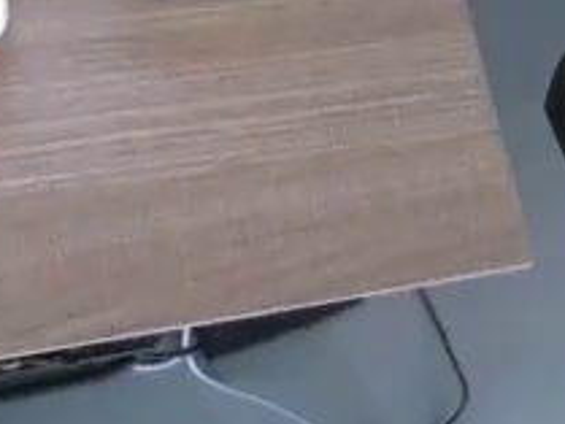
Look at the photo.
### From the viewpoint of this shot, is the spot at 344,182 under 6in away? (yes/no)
No

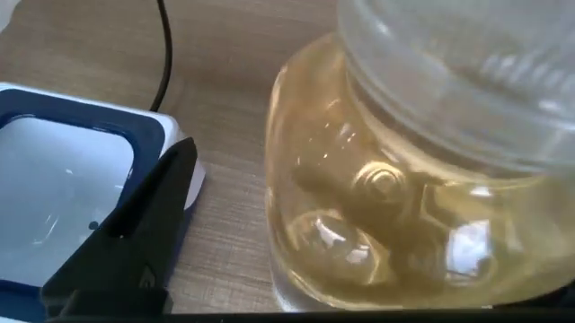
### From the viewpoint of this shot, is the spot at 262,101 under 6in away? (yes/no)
No

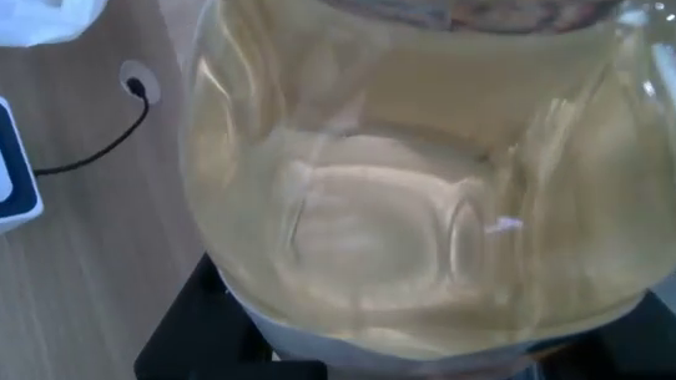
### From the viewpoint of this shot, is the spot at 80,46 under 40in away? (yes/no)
Yes

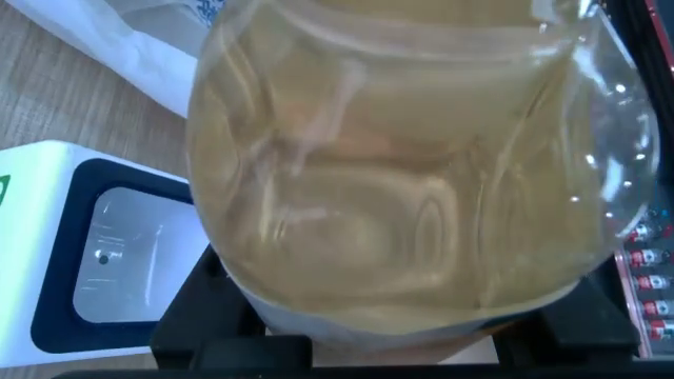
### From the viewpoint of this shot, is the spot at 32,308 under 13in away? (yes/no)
Yes

